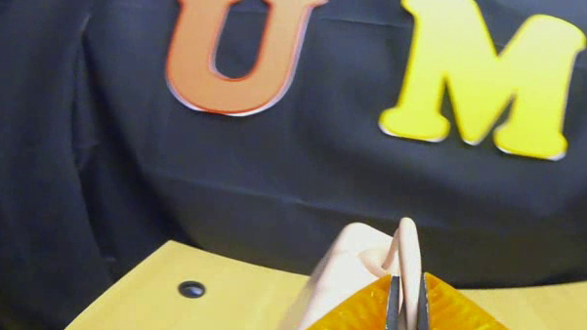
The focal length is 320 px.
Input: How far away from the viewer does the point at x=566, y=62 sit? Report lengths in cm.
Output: Roughly 34.7 cm from the viewpoint.
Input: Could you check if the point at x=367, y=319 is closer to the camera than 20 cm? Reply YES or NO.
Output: YES.
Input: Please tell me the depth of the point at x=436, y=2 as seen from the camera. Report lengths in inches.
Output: I'd say 15.9 in.
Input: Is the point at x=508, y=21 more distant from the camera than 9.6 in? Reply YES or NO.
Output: YES.
